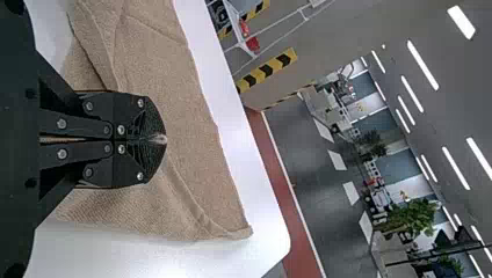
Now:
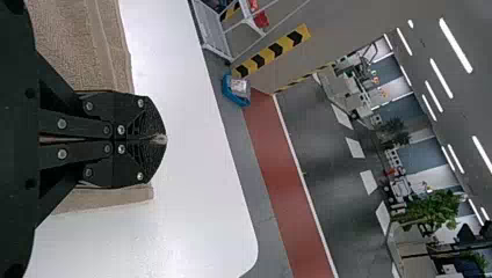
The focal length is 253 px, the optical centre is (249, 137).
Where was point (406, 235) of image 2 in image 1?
[388, 244]
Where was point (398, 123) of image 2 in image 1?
[375, 135]
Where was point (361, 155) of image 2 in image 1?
[343, 167]
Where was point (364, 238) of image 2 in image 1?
[351, 247]
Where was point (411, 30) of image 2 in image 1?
[383, 50]
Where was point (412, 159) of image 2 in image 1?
[389, 169]
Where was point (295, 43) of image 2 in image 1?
[284, 64]
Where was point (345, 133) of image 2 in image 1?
[327, 147]
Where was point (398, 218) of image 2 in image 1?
[380, 227]
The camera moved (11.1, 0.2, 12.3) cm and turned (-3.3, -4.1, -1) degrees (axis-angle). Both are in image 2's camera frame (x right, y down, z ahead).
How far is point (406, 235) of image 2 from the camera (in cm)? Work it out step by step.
Same point in image 1: (388, 244)
Lens distortion: small
With the camera's turn undone = (388, 244) rotated by (3.3, 4.1, 1) degrees = (407, 234)
Shift in x = 407 − 406 = 1 px, too small to triangulate
Depth ≈ 718.9 cm
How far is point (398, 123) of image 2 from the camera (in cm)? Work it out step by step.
Same point in image 1: (375, 135)
Lens distortion: small
With the camera's turn undone = (375, 135) rotated by (3.3, 4.1, 1) degrees = (399, 122)
Shift in x = 399 − 398 = 1 px, too small to triangulate
Depth ≈ 1224.1 cm
